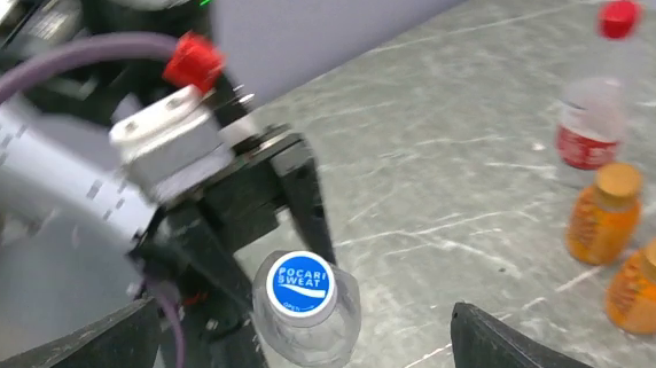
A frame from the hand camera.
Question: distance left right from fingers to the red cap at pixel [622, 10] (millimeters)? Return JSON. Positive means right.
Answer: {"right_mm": 262}

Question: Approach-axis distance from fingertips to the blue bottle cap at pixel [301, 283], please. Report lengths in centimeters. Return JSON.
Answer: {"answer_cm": 4.4}

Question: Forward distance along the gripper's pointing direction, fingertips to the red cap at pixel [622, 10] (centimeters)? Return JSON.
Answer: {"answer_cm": 34.9}

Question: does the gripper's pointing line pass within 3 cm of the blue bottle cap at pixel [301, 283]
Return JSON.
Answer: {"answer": false}

